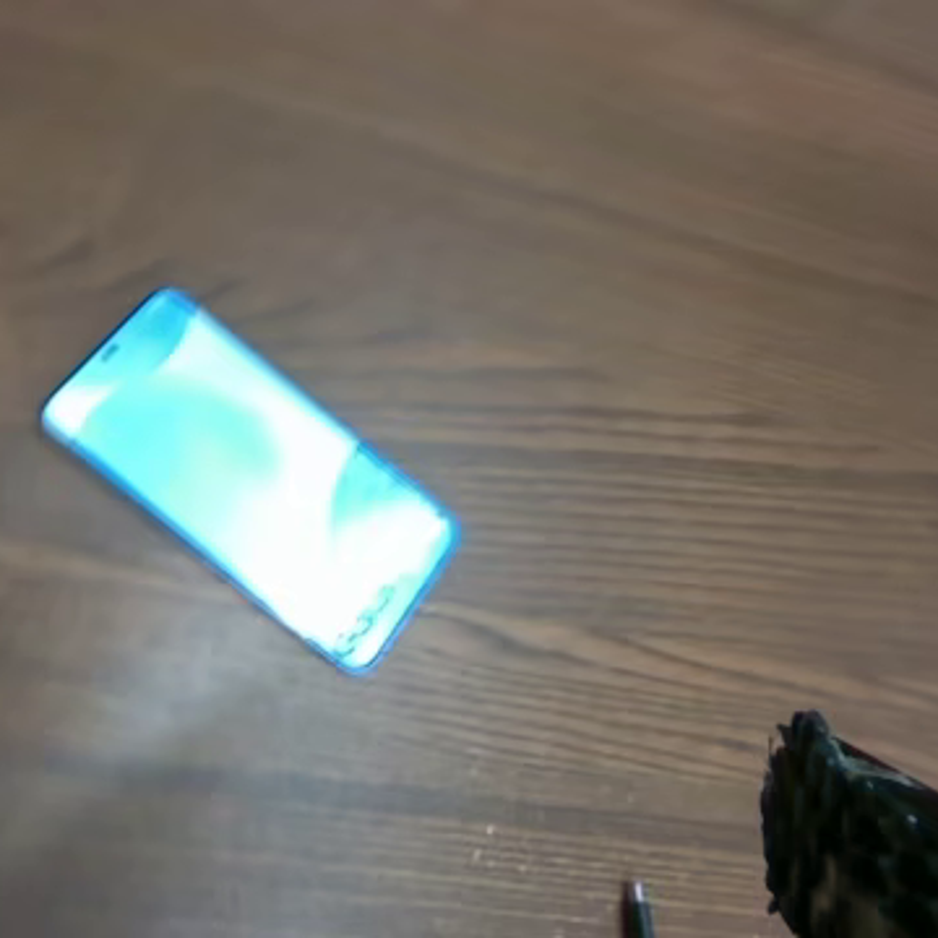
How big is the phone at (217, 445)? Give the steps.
Actual size ~ 15.5 cm
Edge pixels: (99, 349), (414, 606)
Apparent size = sqrt((414 - 99)**2 + (606 - 349)**2) = 407 px
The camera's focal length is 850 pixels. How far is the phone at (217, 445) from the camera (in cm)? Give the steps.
Distance from the camera = focal length * actual size / apparent size = 850 * 15.5 / 407 = 32.4 cm
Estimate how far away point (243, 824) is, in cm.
30.2
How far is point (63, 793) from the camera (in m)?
0.287
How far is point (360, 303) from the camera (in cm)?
36.8
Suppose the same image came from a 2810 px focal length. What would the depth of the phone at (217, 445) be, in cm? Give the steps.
Distance from the camera = focal length * actual size / apparent size = 2810 * 15.5 / 407 = 107.0 cm
